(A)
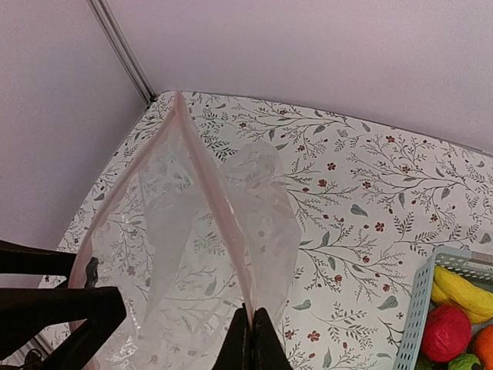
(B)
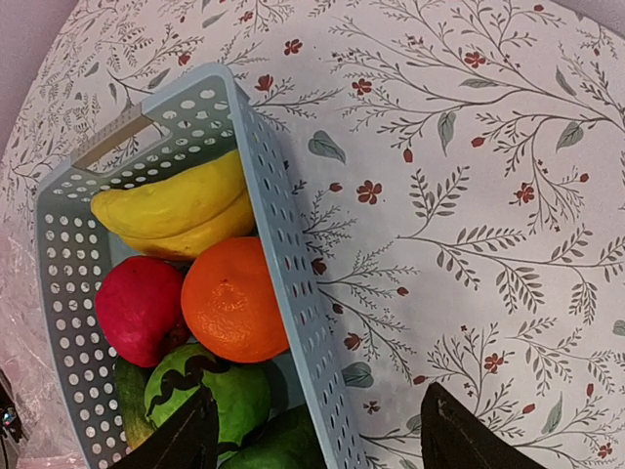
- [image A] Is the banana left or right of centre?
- right
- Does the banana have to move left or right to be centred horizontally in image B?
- right
